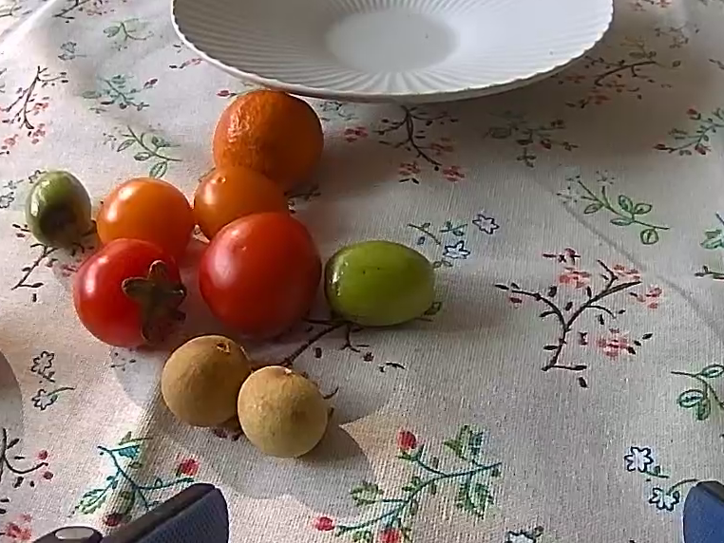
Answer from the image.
[request] what is distance between the white ribbed plate located at (400, 7) and the green fruit located at (373, 281)
A) 8 inches
B) 3 inches
C) 2 inches
D) 5 inches
[reply] A)
[request] Okay, the green fruit located at (373, 281) versus the white ribbed plate: which one's closer to the camera?
A) the white ribbed plate
B) the green fruit
[reply] B)
[request] Please check if the green fruit located at (373, 281)'s width goes beyond 2.4 inches.
A) No
B) Yes
[reply] A)
